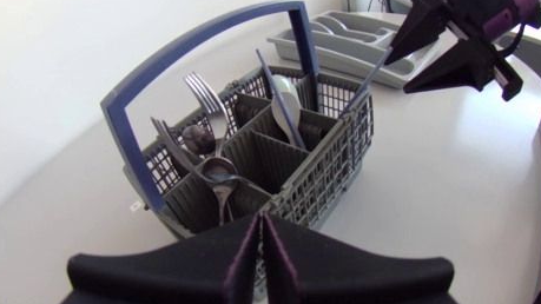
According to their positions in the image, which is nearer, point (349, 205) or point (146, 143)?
point (349, 205)

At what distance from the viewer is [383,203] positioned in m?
0.287

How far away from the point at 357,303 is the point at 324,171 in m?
0.182

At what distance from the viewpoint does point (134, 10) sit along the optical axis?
56.7 cm

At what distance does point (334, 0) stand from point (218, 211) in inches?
53.00

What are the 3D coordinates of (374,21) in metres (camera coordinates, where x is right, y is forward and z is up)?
(0.291, 0.641, 0.360)

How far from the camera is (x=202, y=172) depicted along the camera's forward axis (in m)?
0.195

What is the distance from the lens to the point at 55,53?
45.0cm

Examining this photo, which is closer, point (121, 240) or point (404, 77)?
point (121, 240)

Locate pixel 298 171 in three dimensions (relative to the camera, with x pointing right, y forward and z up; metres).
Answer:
(0.020, 0.185, -0.014)

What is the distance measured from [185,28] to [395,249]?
757 mm

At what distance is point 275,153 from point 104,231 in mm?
284

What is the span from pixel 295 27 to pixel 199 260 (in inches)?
9.96

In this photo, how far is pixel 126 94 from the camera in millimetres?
136

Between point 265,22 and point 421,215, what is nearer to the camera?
point 421,215

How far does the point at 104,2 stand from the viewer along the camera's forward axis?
0.496 m

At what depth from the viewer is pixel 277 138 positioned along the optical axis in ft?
0.886

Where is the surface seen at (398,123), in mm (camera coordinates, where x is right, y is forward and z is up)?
(202, 384, 45)

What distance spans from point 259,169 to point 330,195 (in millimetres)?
73

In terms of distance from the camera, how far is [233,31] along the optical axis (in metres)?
0.837

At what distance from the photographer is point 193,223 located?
214 mm

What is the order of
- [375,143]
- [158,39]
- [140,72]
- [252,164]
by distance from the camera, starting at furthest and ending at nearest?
[158,39], [375,143], [252,164], [140,72]

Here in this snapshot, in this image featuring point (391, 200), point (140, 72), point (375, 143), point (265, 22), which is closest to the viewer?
point (140, 72)
